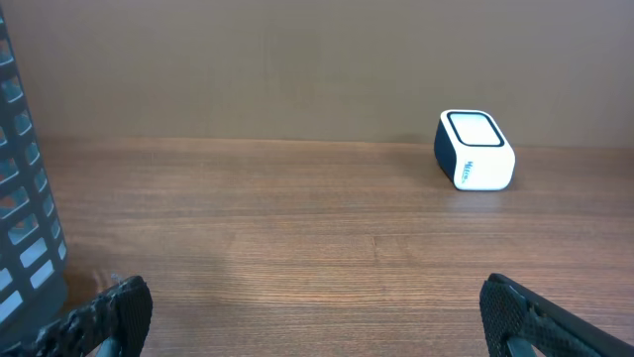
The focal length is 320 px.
is the surface at x=391, y=228 nearer to camera compared to the surface at x=271, y=170
Answer yes or no. -> yes
Along the viewing direction, how far away is the surface at x=541, y=137? (in centimetres) -> about 63.8 cm
What distance is the surface at x=221, y=135 from the camera at? (in centimetres) -> about 62.4 cm
Estimate the distance between the camera and the plain tan-brown wall at x=296, y=59. (in centimetres) -> about 55.5 cm
